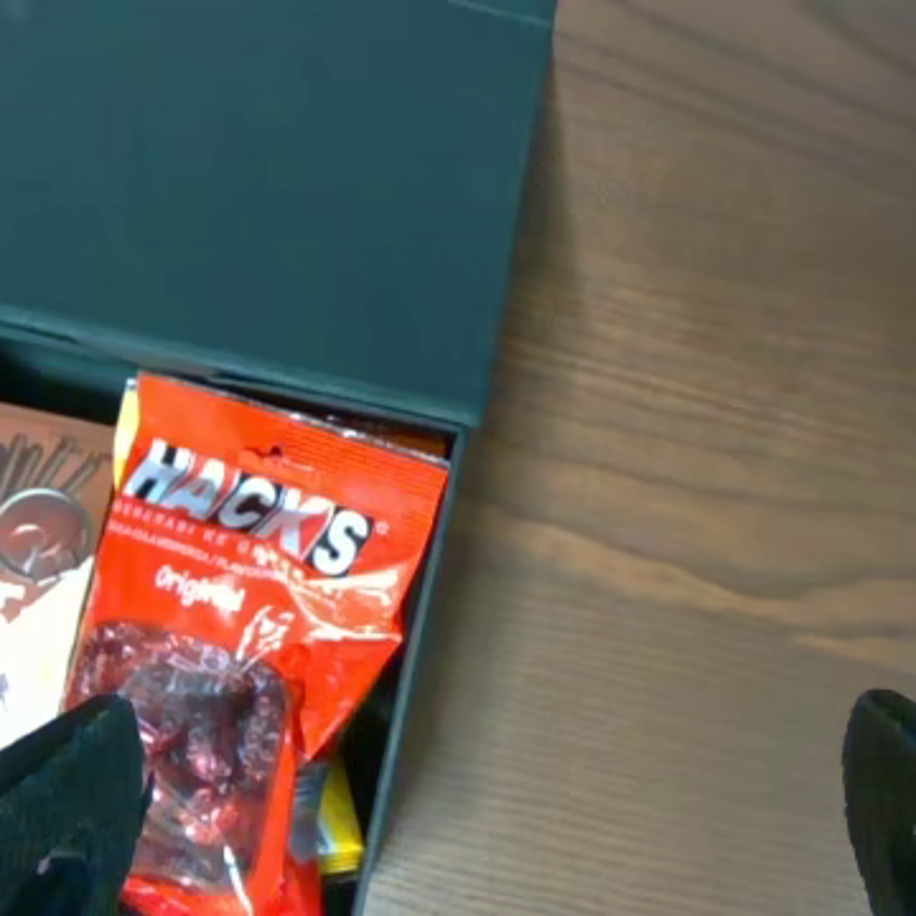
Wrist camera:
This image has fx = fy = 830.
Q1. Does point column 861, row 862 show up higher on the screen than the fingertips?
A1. no

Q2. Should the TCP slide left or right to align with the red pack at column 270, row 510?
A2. left

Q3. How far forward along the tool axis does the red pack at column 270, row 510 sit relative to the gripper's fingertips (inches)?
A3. 5.8

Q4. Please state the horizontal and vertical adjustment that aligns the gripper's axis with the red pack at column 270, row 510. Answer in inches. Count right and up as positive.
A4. (-2.5, -1.9)

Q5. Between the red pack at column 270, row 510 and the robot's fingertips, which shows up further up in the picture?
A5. the red pack at column 270, row 510

